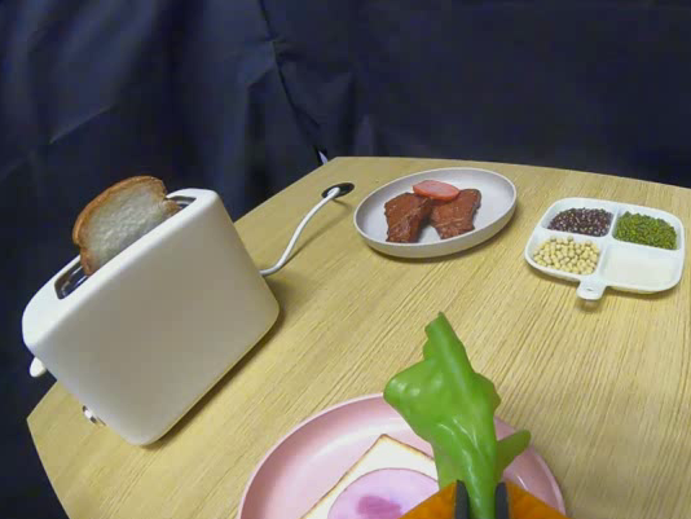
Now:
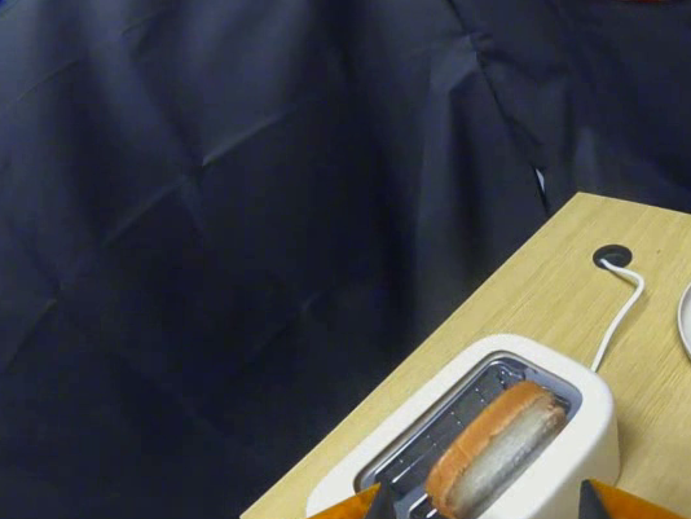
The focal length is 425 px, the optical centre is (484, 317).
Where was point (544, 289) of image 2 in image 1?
[276, 218]
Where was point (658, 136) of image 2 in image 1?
[410, 106]
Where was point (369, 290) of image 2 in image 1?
hidden
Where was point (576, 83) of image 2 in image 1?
[352, 71]
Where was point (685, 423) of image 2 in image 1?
[347, 284]
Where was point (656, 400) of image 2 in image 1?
[329, 271]
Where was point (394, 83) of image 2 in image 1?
[206, 79]
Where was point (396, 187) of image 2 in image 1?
[198, 166]
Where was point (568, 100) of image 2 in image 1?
[347, 87]
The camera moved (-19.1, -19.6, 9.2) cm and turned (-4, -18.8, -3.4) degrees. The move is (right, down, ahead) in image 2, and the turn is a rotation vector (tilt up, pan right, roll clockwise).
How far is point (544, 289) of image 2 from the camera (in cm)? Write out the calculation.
Same point in image 1: (276, 218)
Lens distortion: too large to triangulate
Depth ≈ 57.6 cm
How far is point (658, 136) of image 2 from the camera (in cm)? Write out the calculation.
Same point in image 1: (410, 106)
Lens distortion: too large to triangulate
Depth ≈ 68.9 cm
